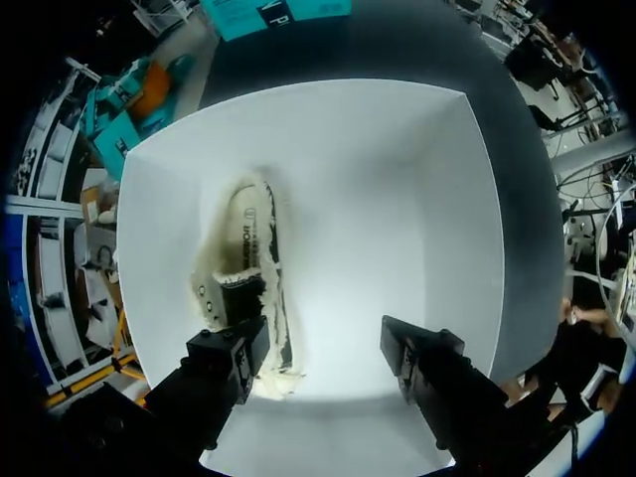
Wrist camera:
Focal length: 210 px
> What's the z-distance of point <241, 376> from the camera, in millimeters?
Approximately 68 millimeters.
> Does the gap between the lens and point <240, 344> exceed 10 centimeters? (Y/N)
N
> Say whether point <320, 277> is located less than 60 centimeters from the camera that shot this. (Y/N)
Y
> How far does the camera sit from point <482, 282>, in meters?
0.119 meters.
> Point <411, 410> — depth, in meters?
About 0.225 meters from the camera.
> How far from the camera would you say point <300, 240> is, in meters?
It's roughly 0.245 meters from the lens.
